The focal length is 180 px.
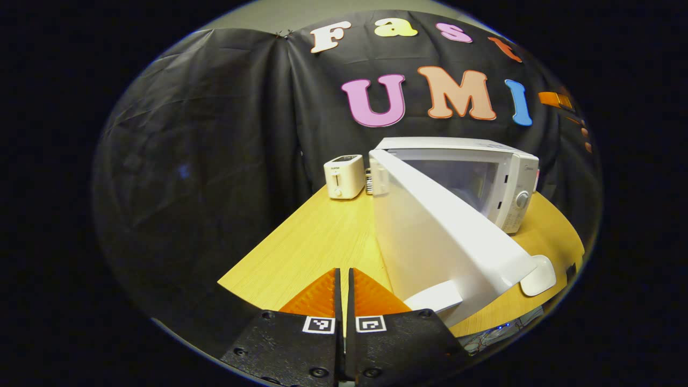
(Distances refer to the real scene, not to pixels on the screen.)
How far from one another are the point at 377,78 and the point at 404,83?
0.456ft

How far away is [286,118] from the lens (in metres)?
0.79

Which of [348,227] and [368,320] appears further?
[348,227]

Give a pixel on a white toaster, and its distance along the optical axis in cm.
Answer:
[344, 176], 65.5 cm

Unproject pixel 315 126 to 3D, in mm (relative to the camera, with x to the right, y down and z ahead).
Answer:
(-150, -441, 857)

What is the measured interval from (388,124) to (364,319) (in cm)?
83.3

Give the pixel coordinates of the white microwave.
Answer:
(510,166)

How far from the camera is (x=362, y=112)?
74.8 cm

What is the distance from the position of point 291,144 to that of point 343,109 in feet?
1.14

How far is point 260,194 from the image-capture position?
2.246ft

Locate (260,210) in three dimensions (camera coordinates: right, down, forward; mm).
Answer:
(-358, 65, 686)

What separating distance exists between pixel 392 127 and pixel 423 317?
2.697 ft

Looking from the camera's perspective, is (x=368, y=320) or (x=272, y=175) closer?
(x=368, y=320)

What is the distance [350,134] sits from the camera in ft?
2.72

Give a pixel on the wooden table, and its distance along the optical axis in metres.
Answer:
[322,242], 0.467 metres

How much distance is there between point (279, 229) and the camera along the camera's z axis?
549 millimetres

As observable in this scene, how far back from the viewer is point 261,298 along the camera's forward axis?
0.28m

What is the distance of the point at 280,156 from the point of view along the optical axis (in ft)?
2.67

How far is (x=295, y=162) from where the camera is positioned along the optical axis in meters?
0.91

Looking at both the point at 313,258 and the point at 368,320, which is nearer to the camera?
the point at 368,320
